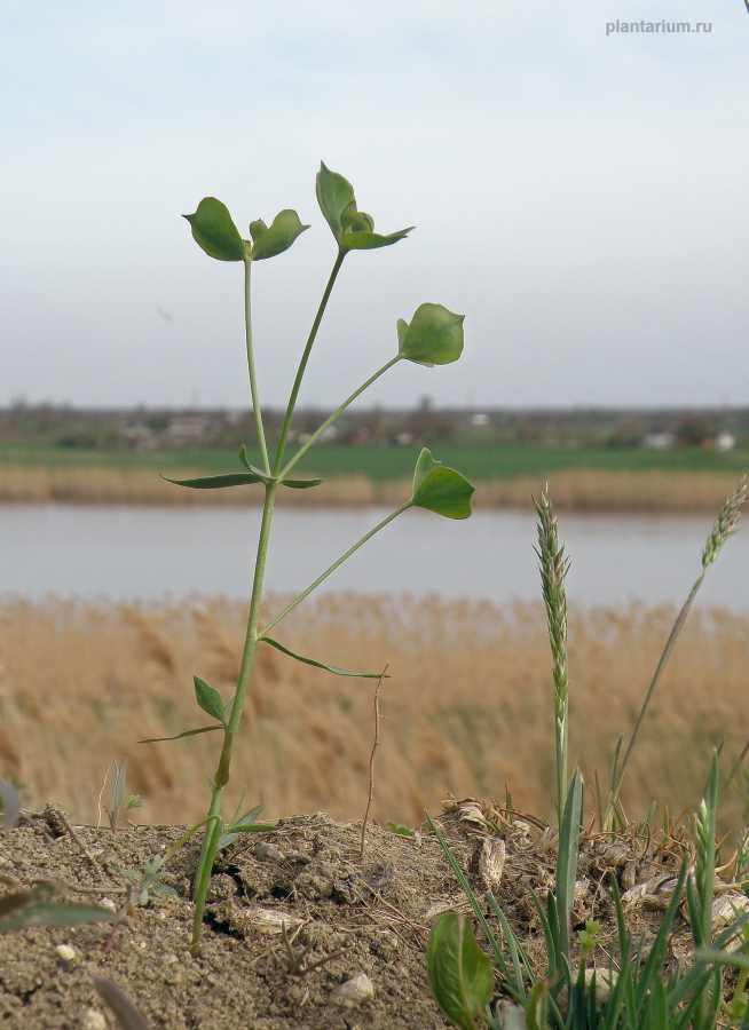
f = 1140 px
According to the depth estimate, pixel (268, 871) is 297 millimetres from the camera.
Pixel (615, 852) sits 319 millimetres from the camera.
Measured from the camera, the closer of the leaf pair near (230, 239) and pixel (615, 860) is the leaf pair near (230, 239).
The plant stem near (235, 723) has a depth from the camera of 261 millimetres.
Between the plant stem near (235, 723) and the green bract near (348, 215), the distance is 120 millimetres.
